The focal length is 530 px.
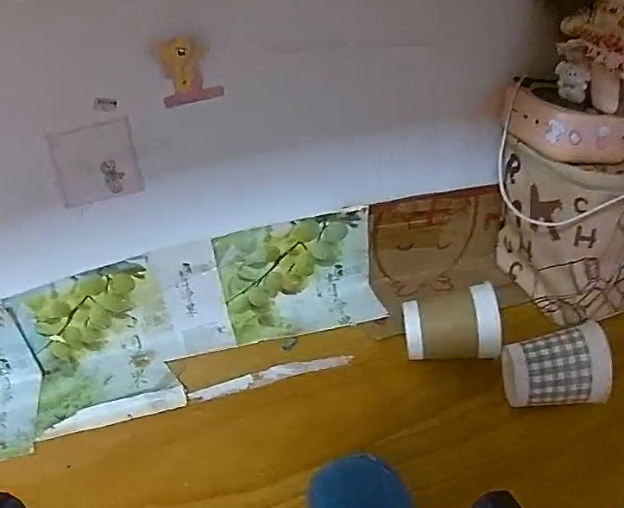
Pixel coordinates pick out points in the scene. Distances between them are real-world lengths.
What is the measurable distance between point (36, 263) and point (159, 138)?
0.16 meters

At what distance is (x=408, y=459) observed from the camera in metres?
0.38

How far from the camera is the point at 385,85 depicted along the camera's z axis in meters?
0.46

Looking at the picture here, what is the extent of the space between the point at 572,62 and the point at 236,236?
1.191ft

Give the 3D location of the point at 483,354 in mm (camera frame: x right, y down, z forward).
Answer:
(150, 82, 439)

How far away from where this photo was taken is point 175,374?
476 millimetres

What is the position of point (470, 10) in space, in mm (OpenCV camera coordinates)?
(152, -231, 447)

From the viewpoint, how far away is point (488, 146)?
0.52m

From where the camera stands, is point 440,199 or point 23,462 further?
point 440,199

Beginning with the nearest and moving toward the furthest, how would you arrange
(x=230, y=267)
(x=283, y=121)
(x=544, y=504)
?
(x=544, y=504)
(x=283, y=121)
(x=230, y=267)

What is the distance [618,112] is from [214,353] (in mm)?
457

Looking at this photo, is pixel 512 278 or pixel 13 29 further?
pixel 512 278

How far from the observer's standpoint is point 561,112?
0.42 metres

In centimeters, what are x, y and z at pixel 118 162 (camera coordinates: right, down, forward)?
(-15.9, -8.0, 42.2)

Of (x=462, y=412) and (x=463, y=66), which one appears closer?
(x=462, y=412)

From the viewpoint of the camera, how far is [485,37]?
1.525 ft

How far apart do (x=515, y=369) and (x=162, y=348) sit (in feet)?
1.09

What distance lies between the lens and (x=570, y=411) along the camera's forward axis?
1.323ft

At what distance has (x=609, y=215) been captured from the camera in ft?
1.40

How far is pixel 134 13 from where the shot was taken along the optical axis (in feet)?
1.21

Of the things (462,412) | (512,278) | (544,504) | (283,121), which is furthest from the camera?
(512,278)

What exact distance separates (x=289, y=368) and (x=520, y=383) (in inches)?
8.06

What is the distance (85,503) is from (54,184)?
0.27 meters
